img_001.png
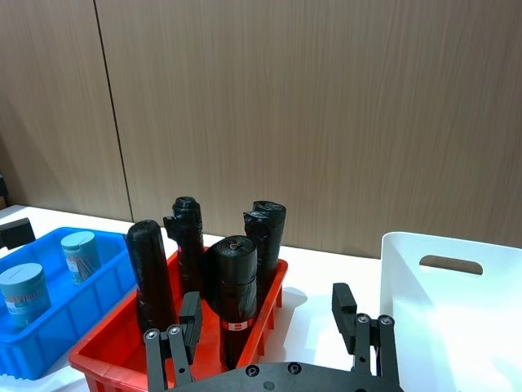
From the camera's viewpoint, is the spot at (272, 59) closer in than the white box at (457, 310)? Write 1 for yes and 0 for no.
0

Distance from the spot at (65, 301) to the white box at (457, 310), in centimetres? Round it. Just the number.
53

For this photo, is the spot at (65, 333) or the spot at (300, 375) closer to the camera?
spot at (300, 375)

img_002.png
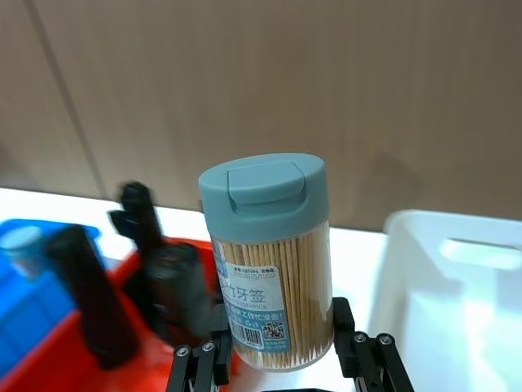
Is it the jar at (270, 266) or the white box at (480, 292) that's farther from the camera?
white box

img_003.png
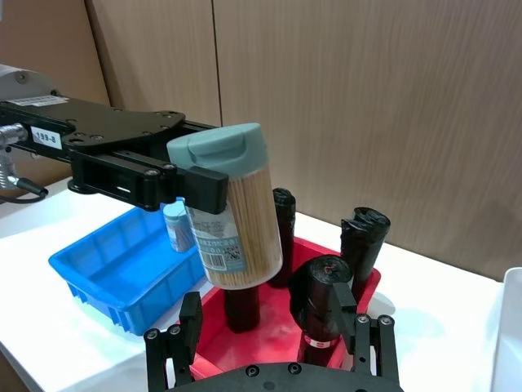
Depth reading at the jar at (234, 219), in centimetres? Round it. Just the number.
16

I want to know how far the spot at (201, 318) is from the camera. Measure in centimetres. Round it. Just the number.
16

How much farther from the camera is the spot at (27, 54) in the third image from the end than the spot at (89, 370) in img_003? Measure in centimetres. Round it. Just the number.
29

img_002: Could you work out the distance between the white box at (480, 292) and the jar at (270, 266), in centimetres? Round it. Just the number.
38

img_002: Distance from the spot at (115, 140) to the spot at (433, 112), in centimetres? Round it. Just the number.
51

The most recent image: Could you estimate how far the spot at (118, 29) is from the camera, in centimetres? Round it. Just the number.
77

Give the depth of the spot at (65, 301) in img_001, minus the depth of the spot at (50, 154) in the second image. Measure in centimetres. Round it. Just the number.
-33

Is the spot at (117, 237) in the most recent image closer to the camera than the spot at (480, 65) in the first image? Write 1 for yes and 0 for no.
0

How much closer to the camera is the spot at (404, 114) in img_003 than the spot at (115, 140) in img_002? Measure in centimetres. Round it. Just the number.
16

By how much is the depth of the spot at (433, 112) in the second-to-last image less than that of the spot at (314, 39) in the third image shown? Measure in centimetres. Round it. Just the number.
7

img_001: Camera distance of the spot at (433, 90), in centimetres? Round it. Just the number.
49

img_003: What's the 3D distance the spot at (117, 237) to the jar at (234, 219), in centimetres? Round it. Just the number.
46

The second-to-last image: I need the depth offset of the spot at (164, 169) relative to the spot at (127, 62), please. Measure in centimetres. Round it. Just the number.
9

